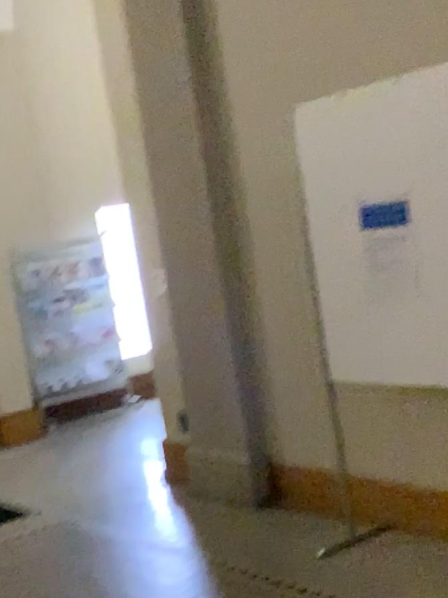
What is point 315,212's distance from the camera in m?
4.65

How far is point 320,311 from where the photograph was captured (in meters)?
4.70

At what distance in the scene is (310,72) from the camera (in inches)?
192

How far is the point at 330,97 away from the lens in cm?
451

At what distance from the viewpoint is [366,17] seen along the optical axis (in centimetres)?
454

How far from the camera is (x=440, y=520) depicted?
15.0 feet

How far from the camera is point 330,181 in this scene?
452 cm

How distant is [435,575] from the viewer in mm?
4062

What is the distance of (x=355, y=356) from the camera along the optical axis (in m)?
4.56
